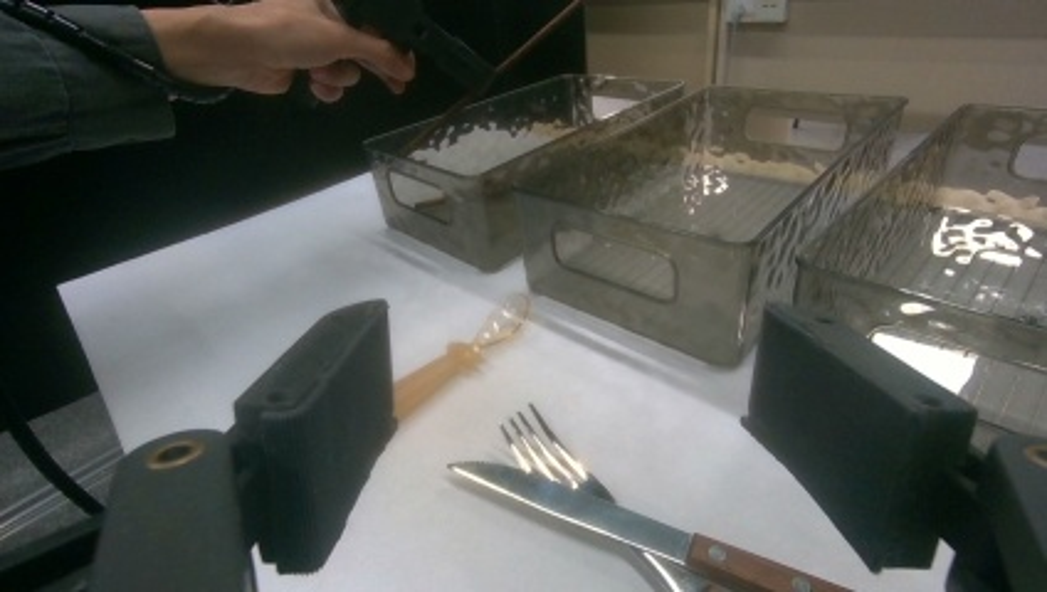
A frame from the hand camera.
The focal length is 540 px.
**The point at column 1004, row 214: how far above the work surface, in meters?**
0.016 m.

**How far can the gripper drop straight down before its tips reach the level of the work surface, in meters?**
0.130 m.

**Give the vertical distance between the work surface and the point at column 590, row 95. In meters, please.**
0.066 m.

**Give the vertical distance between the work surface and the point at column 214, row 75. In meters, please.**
0.155 m.

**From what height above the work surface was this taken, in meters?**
0.198 m.

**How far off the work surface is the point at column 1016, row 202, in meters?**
0.025 m.

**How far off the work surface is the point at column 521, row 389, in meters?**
0.000 m.

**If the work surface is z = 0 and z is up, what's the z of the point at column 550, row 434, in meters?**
0.000 m.

